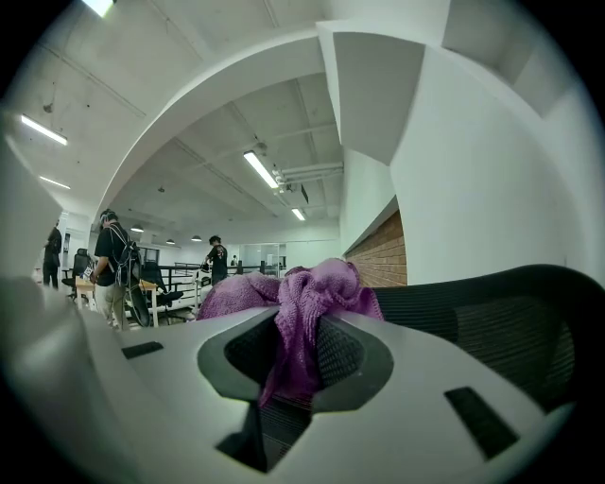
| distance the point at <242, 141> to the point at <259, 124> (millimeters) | 520 |
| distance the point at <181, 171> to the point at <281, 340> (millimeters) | 4284 |
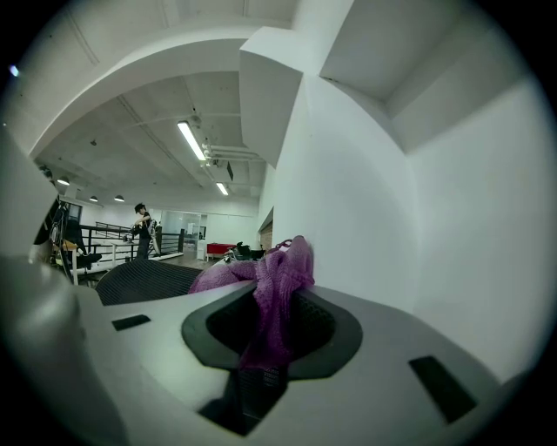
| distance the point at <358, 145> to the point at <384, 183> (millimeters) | 66 |
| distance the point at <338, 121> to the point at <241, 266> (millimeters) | 233 |
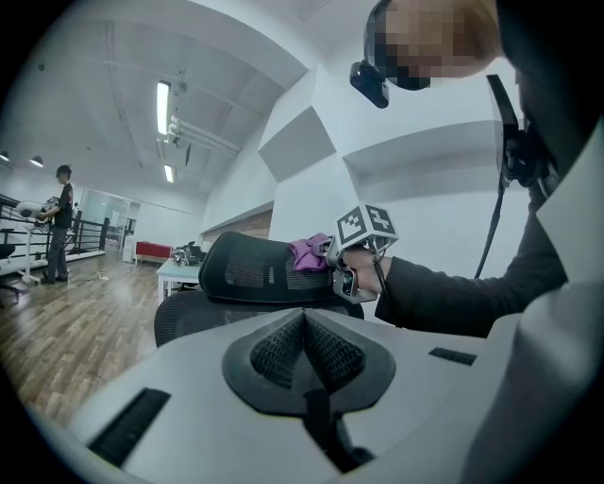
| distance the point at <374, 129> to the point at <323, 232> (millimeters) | 446 |
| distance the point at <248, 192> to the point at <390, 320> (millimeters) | 1485 |
